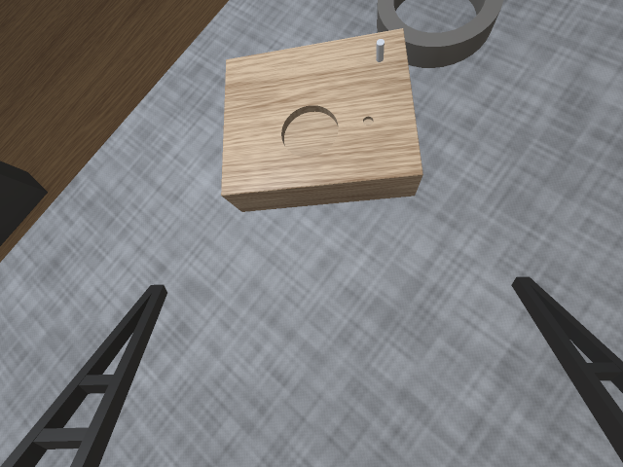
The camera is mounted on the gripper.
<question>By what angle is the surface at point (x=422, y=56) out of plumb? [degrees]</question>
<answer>approx. 0°</answer>
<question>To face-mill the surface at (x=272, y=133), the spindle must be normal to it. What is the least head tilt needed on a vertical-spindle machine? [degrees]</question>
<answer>approx. 0°</answer>
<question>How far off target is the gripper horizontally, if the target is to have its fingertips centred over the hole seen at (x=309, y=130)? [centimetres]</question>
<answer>approx. 13 cm</answer>
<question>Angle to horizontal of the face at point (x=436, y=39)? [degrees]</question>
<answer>approx. 0°</answer>
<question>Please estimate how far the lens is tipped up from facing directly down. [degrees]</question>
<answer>approx. 17°</answer>
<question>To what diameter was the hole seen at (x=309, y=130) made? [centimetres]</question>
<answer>approx. 4 cm</answer>
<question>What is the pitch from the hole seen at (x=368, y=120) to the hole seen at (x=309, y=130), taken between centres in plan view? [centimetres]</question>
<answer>approx. 4 cm</answer>
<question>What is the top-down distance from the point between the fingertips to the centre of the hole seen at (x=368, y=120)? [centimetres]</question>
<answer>approx. 13 cm</answer>
